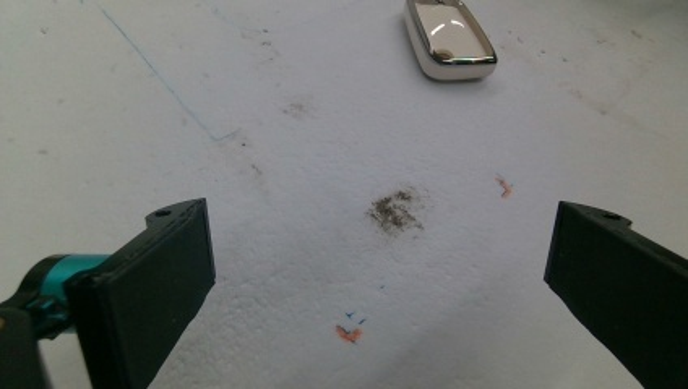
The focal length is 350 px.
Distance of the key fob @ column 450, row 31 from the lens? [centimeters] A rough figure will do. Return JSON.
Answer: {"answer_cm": 20}
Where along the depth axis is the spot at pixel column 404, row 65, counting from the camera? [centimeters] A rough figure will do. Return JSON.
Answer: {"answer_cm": 21}
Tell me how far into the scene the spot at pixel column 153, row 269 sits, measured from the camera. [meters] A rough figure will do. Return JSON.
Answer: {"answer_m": 0.07}
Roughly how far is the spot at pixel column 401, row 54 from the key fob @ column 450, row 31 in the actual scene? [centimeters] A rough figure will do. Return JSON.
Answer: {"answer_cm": 3}
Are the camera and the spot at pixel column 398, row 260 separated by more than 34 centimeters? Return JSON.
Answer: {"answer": false}
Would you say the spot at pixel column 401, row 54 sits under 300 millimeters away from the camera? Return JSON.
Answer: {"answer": true}
